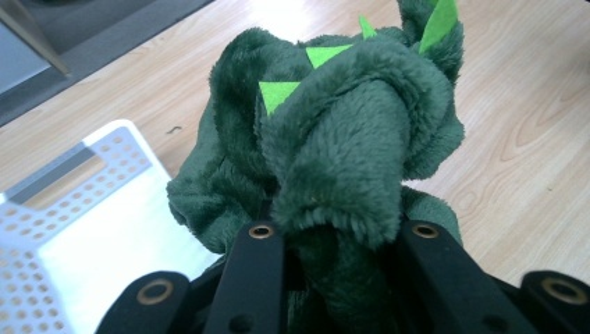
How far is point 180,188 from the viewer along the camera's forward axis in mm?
114

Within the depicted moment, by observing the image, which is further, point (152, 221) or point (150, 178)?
point (150, 178)

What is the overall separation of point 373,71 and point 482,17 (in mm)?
457

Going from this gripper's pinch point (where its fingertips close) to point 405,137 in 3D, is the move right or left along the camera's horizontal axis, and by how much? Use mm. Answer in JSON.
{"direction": "right", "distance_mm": 20}

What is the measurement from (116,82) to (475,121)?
1.546 ft

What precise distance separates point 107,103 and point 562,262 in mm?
547

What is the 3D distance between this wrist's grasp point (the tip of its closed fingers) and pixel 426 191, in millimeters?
244

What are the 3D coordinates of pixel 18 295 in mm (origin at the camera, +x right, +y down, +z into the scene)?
(-243, 113, 265)

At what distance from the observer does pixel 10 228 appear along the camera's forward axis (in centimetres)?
28.8

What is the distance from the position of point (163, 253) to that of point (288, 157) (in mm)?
281

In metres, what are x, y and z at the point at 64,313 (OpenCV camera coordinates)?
(-0.224, 0.142, 0.290)

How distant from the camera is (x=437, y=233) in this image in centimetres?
7.3

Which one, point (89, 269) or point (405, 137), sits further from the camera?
point (89, 269)

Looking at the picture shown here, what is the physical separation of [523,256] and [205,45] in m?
0.462

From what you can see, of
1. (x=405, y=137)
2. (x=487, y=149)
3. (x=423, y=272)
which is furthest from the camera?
(x=487, y=149)

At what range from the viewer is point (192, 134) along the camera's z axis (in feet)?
1.227

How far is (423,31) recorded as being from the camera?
3.82 inches

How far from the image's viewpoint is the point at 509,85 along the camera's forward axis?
366mm

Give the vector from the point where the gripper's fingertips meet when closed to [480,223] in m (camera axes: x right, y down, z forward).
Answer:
(0.175, 0.048, 0.186)

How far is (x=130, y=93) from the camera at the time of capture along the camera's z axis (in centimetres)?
41.1

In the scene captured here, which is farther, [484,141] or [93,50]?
[93,50]

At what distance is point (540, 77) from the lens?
1.206ft

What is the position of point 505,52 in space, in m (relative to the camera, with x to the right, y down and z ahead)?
(0.273, -0.149, 0.388)

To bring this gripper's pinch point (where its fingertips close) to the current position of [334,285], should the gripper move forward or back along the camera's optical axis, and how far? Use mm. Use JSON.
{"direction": "back", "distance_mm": 38}

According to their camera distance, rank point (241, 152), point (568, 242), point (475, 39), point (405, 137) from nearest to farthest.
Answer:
point (405, 137) → point (241, 152) → point (568, 242) → point (475, 39)

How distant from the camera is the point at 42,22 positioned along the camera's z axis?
1406 millimetres
